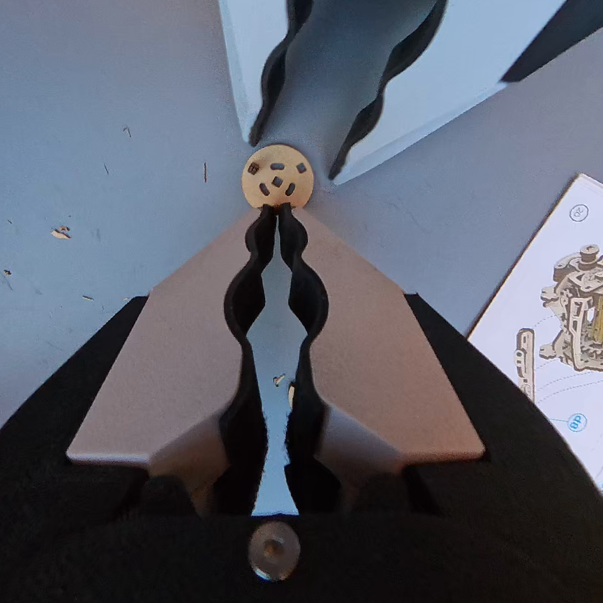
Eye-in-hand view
Prompt: Is the small round wooden disc at pixel 278,179 at a shallower depth than the spot at 155,450?
Response: no

Prompt: From the camera, how far is the spot at 293,70?
Response: approx. 0.139 meters

Prompt: Not the pixel distance, the real one: how far is the spot at 47,352 from the spot at 14,240?
Response: approx. 0.048 meters

Prompt: What depth does the camera see the spot at 14,240 at?
Response: approx. 0.159 meters

